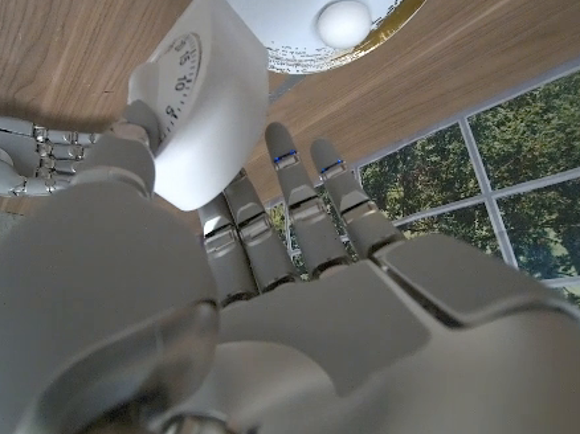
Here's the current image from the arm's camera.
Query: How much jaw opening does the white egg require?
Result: 60 mm
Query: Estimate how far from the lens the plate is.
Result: 343 mm
